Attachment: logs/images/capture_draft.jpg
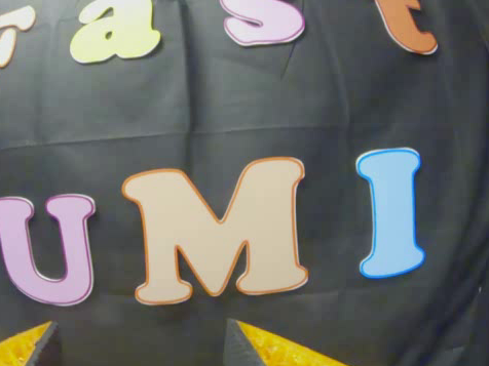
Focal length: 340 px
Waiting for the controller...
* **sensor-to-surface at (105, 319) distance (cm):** 65
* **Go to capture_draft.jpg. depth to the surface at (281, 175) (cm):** 68
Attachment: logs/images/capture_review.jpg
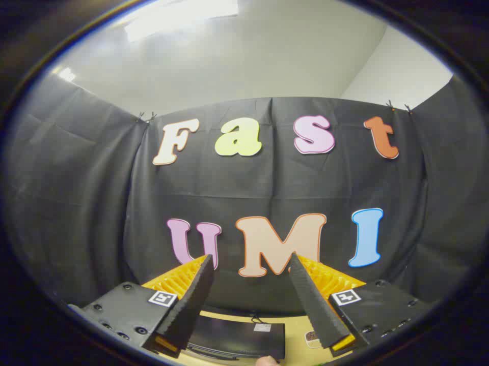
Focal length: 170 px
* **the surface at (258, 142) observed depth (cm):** 74
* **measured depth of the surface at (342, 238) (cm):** 56
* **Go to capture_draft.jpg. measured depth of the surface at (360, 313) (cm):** 67
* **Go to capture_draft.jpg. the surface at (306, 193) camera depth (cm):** 69
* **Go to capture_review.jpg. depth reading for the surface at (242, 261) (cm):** 63
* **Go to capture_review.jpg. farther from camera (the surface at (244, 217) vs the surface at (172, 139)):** surface at (172, 139)
